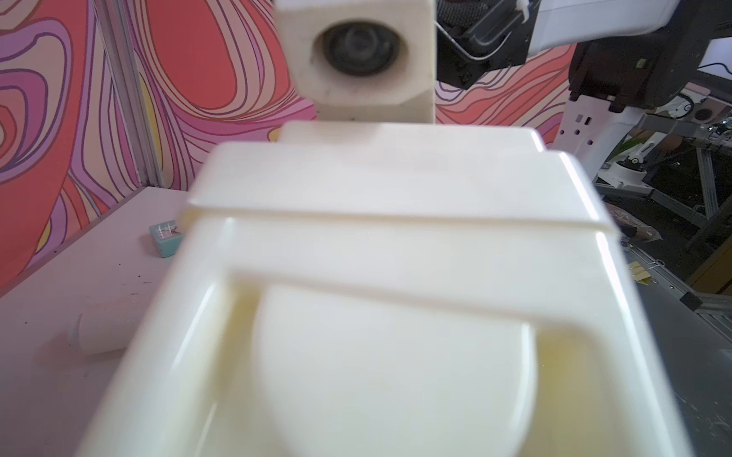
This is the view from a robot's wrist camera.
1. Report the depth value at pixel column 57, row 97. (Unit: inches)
17.9 in
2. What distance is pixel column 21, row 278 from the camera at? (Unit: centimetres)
41.8 cm
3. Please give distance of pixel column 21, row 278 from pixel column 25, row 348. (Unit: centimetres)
16.0 cm
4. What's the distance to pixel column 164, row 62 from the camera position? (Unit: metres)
0.570 m
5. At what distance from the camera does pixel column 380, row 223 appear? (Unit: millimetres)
54 mm
